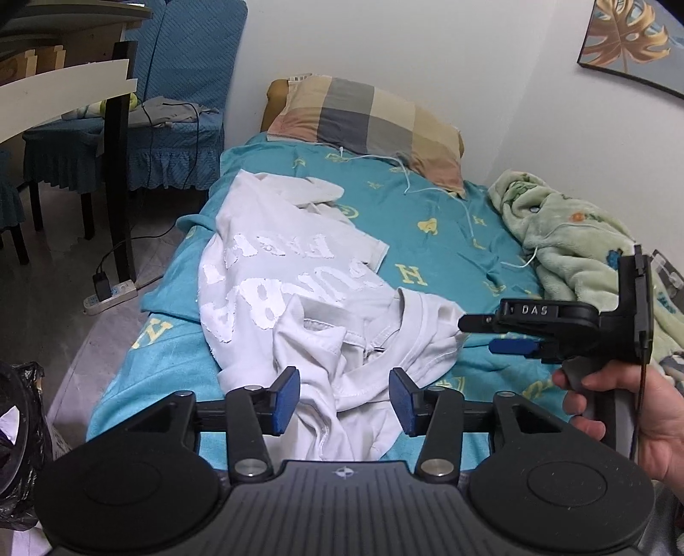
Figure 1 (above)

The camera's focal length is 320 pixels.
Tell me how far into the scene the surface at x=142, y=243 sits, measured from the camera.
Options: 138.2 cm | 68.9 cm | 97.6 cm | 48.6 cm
97.6 cm
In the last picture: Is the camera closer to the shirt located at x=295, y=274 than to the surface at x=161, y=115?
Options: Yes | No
Yes
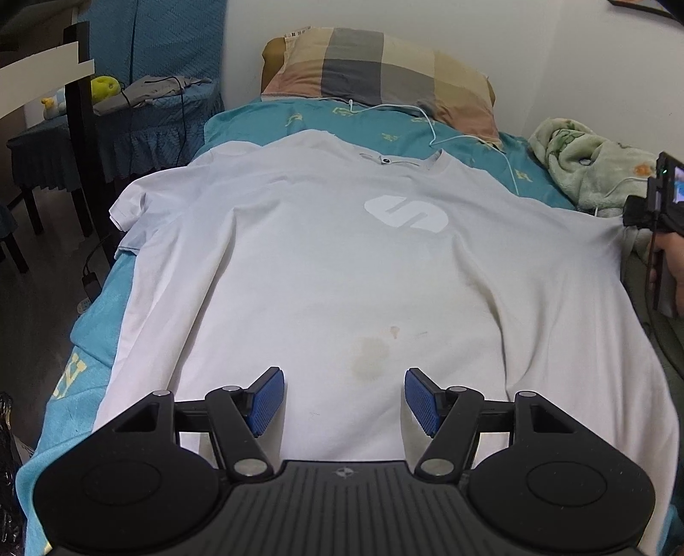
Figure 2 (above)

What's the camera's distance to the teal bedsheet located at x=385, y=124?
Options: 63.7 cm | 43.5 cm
63.7 cm
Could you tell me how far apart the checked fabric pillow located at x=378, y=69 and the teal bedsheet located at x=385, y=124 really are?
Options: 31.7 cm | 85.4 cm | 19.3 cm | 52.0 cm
31.7 cm
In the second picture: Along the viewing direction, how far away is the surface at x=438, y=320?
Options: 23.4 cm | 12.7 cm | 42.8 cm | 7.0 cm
23.4 cm
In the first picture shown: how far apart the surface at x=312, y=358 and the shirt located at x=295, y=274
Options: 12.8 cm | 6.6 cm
12.8 cm
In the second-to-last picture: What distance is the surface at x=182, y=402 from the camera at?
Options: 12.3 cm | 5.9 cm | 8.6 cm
8.6 cm
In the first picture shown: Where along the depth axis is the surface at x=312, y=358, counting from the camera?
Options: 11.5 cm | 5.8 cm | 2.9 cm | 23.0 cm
23.0 cm
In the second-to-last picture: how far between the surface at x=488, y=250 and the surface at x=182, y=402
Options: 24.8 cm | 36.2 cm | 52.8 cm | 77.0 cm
77.0 cm
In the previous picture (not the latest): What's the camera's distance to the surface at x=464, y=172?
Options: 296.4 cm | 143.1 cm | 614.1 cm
143.1 cm
